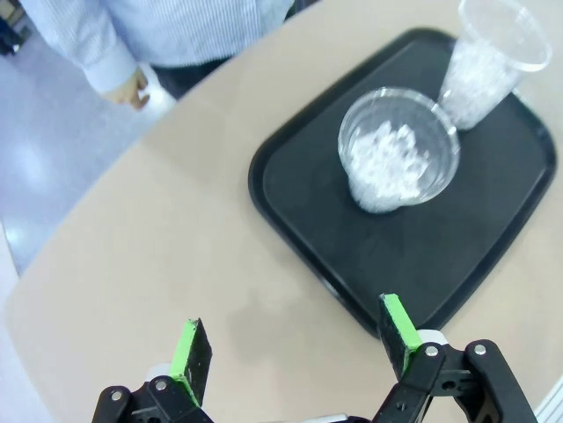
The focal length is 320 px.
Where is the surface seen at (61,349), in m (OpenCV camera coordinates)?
(-0.321, 0.169, 0.343)

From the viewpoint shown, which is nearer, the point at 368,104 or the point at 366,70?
the point at 368,104

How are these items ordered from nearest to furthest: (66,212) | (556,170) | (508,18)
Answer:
(508,18) < (556,170) < (66,212)

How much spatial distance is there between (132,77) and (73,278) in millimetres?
317

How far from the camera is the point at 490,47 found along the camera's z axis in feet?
0.58

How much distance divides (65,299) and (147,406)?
1.235 ft

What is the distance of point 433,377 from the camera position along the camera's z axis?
0.09 meters

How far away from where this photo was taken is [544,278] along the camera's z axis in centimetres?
29.2

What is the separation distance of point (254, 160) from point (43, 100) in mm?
2118

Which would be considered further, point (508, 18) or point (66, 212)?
point (66, 212)

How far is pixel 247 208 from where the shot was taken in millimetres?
342

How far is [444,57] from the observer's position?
343mm

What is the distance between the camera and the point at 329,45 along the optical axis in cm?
36.4

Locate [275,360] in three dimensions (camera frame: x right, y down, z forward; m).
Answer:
(-0.014, 0.139, 0.315)

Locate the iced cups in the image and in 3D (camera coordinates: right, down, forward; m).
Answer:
[398,163], at (0.094, -0.056, 0.258)

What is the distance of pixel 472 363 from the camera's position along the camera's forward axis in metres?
0.09

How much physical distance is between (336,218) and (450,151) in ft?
0.47

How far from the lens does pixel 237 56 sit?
372mm
